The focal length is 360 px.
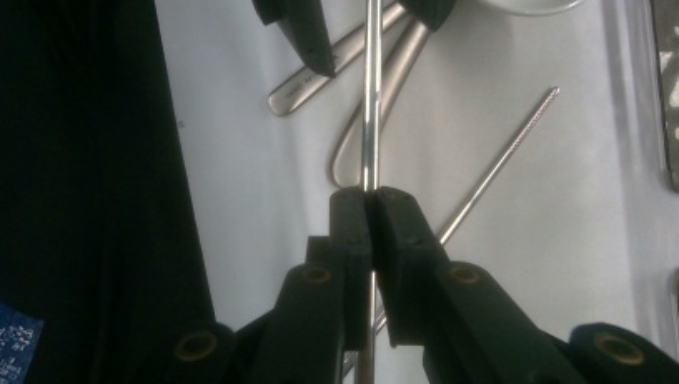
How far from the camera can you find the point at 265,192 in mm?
168

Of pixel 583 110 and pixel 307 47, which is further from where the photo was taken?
pixel 583 110

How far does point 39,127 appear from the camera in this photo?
17.3 centimetres

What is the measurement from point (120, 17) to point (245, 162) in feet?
0.293

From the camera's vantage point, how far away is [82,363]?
19.9 centimetres

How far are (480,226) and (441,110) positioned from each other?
0.201ft

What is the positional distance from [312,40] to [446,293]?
6.9cm

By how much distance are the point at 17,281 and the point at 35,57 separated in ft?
0.361

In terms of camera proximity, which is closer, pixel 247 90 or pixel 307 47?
pixel 307 47

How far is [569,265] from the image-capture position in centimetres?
18.9

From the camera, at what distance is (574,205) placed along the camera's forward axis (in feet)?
0.616

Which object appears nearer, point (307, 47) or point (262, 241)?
point (307, 47)

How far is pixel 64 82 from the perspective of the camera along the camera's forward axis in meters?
0.177

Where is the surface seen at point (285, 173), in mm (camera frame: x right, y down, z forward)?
(-25, -9, 169)

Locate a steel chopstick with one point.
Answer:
(368, 92)

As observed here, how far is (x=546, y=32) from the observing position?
181mm

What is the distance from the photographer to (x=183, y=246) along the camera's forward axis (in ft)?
0.552

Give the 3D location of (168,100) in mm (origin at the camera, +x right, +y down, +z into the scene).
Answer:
(-79, -43, 167)
